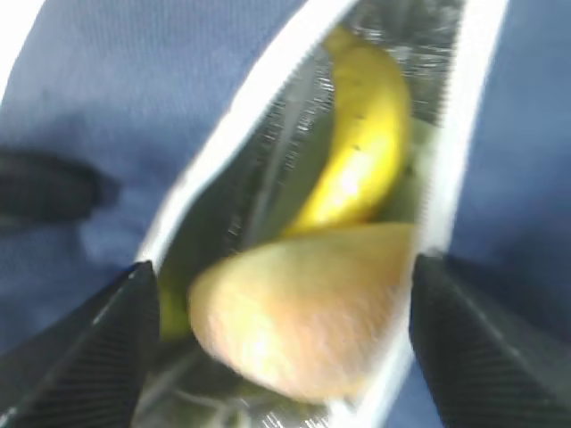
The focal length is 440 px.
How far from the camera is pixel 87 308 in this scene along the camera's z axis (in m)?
0.091

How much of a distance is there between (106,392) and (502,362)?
0.246 ft

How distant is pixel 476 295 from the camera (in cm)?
9.6

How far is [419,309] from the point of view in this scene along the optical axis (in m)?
0.111

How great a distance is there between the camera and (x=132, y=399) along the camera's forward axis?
10.2cm

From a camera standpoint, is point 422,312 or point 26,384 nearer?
point 26,384

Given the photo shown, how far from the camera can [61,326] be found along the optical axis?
8.5 centimetres

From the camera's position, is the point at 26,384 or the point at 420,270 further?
the point at 420,270

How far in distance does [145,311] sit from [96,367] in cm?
2.5

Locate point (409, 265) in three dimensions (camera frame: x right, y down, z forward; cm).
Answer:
(3.2, 1.8, 11.5)

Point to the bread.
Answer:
(302, 308)

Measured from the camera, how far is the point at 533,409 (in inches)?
2.57

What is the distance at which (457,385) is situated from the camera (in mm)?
93

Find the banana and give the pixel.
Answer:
[362,147]

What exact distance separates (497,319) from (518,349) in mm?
10

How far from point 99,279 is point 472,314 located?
110 mm

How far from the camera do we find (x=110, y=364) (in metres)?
0.090

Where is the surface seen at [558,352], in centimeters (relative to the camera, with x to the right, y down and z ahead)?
(4.6, 2.6, 7.5)
